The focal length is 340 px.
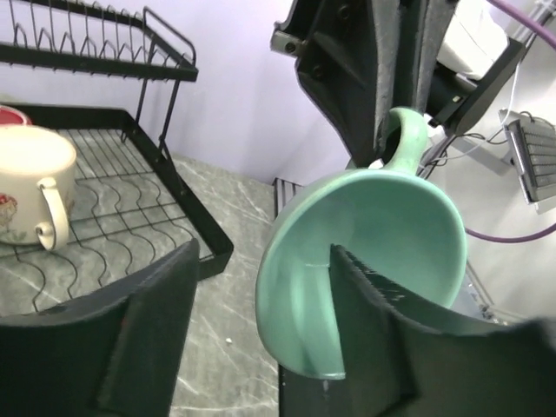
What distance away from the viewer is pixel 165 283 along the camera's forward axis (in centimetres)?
10.8

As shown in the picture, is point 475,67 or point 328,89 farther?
point 475,67

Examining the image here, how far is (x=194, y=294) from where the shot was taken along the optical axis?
0.143 meters

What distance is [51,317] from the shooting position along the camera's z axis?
0.222ft

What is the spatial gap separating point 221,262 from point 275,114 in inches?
15.45

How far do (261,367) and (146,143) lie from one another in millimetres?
453

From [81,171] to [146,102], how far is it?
0.233 metres

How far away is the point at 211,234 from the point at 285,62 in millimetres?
386

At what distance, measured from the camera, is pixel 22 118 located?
462 mm

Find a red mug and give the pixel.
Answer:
[7, 114]

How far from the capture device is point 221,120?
755mm

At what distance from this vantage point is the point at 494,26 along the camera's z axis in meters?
0.375

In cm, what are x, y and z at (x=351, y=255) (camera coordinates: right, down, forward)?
(2.8, 1.7, 12.6)

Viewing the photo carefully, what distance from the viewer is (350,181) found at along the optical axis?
116 millimetres

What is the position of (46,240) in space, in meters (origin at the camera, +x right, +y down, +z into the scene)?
(-0.281, 0.036, 0.411)

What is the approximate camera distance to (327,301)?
0.156 meters

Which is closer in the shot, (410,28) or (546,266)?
(410,28)

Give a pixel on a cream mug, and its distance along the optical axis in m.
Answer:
(29, 187), 0.376 m
